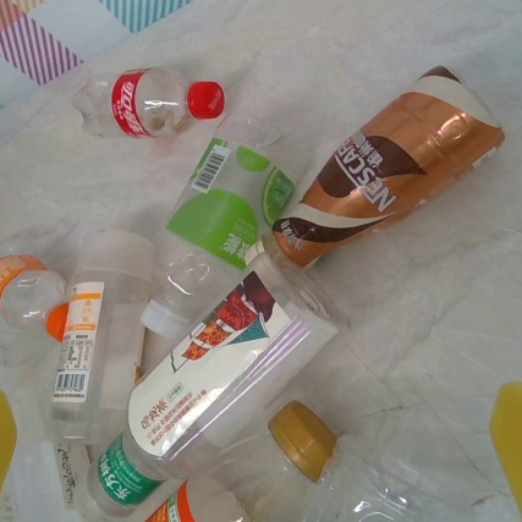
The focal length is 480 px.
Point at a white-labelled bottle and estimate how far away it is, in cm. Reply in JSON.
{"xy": [99, 360], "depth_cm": 32.7}
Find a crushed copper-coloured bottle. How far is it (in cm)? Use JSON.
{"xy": [437, 131], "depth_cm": 24.3}
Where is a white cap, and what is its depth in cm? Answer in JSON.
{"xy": [110, 249], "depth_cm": 36.0}
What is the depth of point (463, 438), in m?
0.24
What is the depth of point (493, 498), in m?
0.22
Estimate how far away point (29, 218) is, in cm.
53.6
